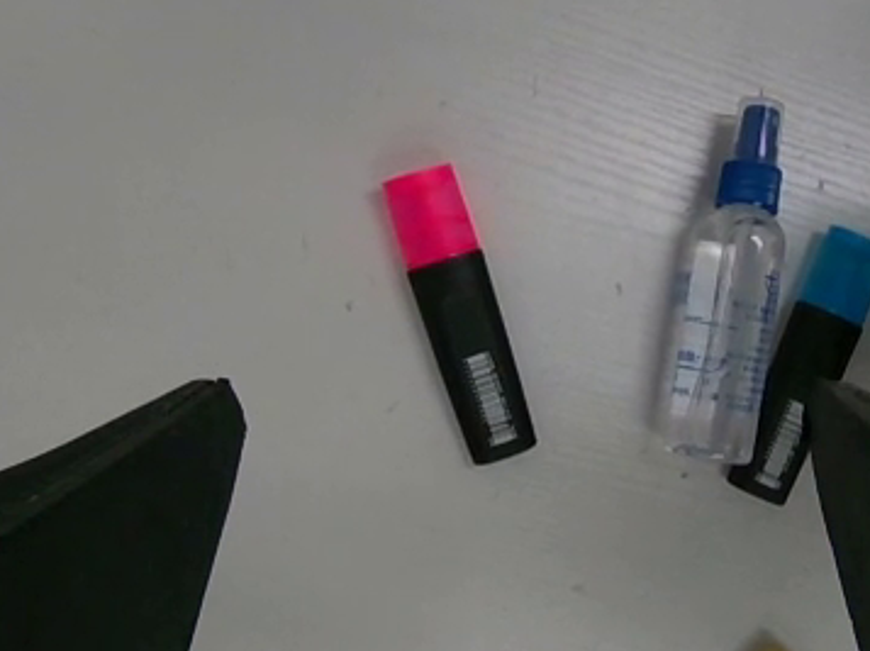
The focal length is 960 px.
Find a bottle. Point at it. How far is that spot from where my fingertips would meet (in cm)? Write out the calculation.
Where the fingertips would meet: pixel (522, 400), depth ≈ 14.9 cm
Bottle: pixel (734, 247), depth ≈ 34.0 cm
Ahead = object depth - fingertip depth = 34.0 - 14.9 = 19.1 cm
Right of the fingertips ≈ 6.8 cm
Down from the fingertips ≈ -3.4 cm
Straight-line distance = sqrt(ahead^2 + right^2 + down^2) = sqrt(19.1^2 + 6.8^2 + (-3.4)^2) = 20.6 cm
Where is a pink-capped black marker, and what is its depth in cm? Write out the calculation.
Position in the image: (447, 269)
Edges: (417, 171), (503, 456)
Size in pixels = sqrt((503 - 417)^2 + (456 - 171)^2) = 298 px
Real size ≈ 10.3 cm
Depth = focal length * real size / size in pixels = 960 * 10.3 / 298 = 33.2 cm
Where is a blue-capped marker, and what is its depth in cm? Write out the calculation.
Position in the image: (832, 308)
Edges: (756, 496), (861, 234)
Size in pixels = sqrt((861 - 756)^2 + (496 - 234)^2) = 282 px
Real size ≈ 10.5 cm
Depth = focal length * real size / size in pixels = 960 * 10.5 / 282 = 35.7 cm
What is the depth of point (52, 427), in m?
0.321
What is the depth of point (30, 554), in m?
0.092
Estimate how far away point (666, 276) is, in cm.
35.7
